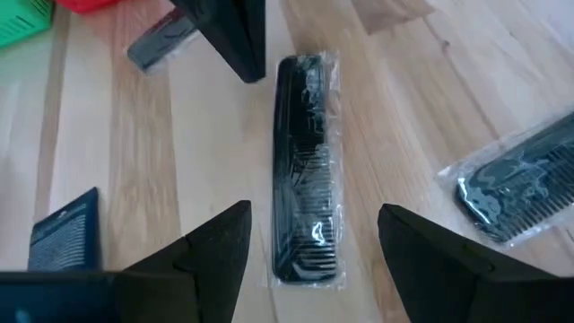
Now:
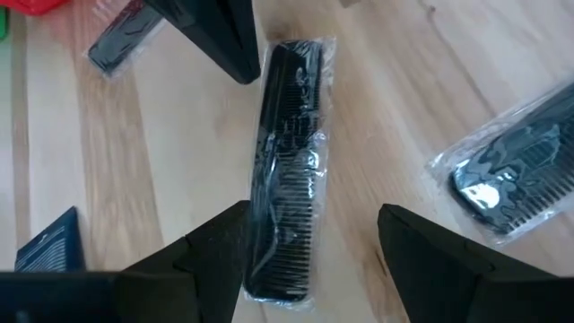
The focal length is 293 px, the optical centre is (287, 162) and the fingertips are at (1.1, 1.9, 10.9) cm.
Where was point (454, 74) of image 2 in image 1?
[463, 99]
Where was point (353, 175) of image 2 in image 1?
[367, 179]
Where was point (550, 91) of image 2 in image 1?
[546, 122]
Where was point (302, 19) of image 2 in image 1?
[330, 40]
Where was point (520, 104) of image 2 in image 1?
[520, 130]
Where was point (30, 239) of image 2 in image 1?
[48, 214]
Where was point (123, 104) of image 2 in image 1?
[154, 98]
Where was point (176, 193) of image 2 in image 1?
[197, 184]
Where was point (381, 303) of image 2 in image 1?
[386, 298]
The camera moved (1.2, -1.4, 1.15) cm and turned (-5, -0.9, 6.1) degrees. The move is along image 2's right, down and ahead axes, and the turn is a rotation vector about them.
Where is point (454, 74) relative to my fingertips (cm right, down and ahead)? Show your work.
Same point in image 1: (463, 99)
Lens distortion: small
Corrected for the turn = (463, 99) rotated by (5, 0.9, -6.1) degrees = (465, 51)
Parallax in y = 51 - 74 = -23 px
Pixels from centre = 51 - 162 = -111 px
Depth = (focal length * move down - pixels from centre * move ahead) / parallax = (293 * (-1.4) - (-111) * 1.15) / (-23) = (-410.2 - (-127.65)) / (-23) = -282.55 / (-23) = 12.3 cm
Right of the camera = (x - centre x) * depth / focal length = (454 - 287) * 12.3 / 293 = 7.0 cm
Down from the camera = (y - centre y) * depth / focal length = (74 - 162) * 12.3 / 293 = -3.7 cm
From the fingertips = (right, down, depth) - fingertips = (7.0, -3.7, 12.3) - (1.1, 1.9, 10.9) = (5.9, -5.6, 1.4) cm
Would the fingertips close on that exact spot? no
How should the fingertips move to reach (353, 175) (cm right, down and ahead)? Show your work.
Same point in image 1: (367, 179)
Lens distortion: small
Corrected for the turn = (367, 179) rotated by (5, 0.9, -6.1) degrees = (372, 145)
Parallax in y = 145 - 175 = -30 px
Pixels from centre = 145 - 162 = -17 px
Depth = (focal length * move down - pixels from centre * move ahead) / parallax = (293 * (-1.4) - (-17) * 1.15) / (-30) = (-410.2 - (-19.55)) / (-30) = -390.65 / (-30) = 13.0 cm
Right of the camera = (x - centre x) * depth / focal length = (353 - 287) * 13.0 / 293 = 2.9 cm
Down from the camera = (y - centre y) * depth / focal length = (175 - 162) * 13.0 / 293 = 0.6 cm
From the fingertips = (right, down, depth) - fingertips = (2.9, 0.6, 13.0) - (1.1, 1.9, 10.9) = (1.8, -1.3, 2.1) cm
Would the fingertips close on that exact spot? no
